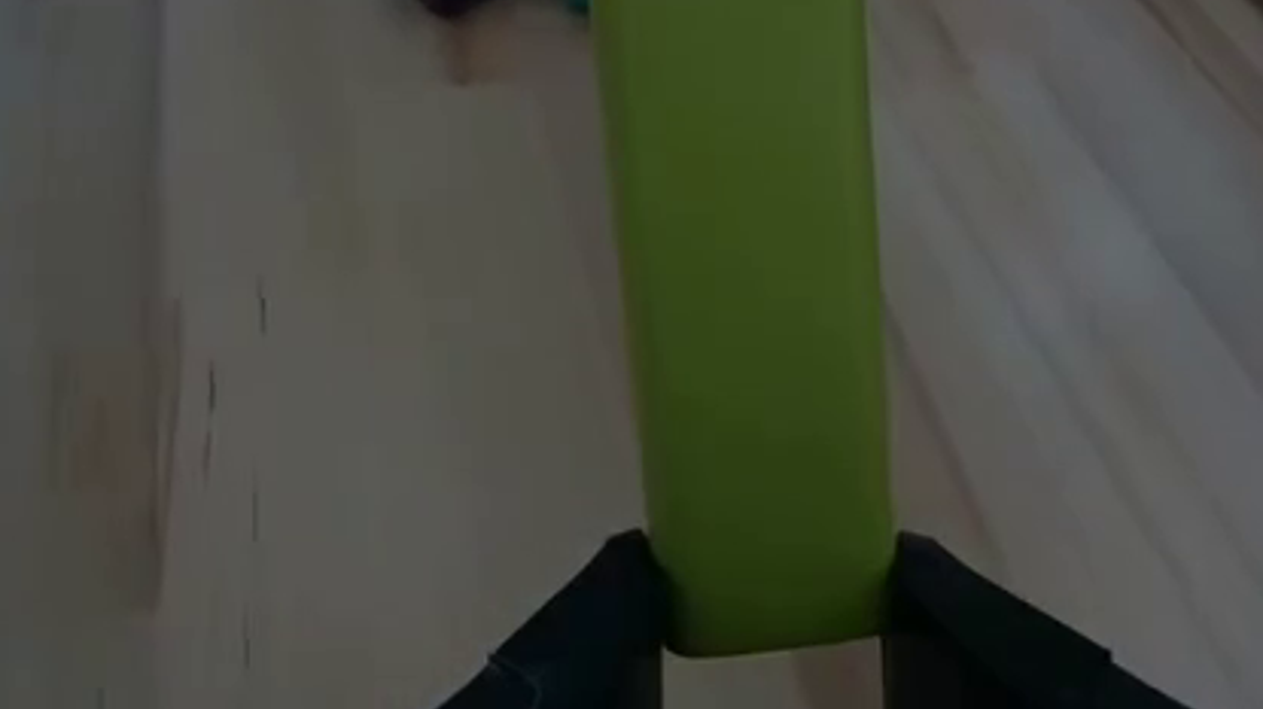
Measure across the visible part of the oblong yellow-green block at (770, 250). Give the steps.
Actual span ≈ 2.3 cm
Edge pixels: (620, 259), (876, 244)
Span in the image = √((876 - 620)² + (259 - 244)²) = 256 px
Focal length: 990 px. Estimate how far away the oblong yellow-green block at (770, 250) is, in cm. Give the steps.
Distance from the camera = focal length × actual span / span in the image = 990 × 2.3 / 256 = 8.9 cm
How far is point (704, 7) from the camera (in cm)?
8.5
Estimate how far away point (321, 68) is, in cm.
25.5
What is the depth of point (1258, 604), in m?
0.21
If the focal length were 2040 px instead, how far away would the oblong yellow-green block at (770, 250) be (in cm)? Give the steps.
Distance from the camera = focal length × actual span / span in the image = 2040 × 2.3 / 256 = 18.3 cm
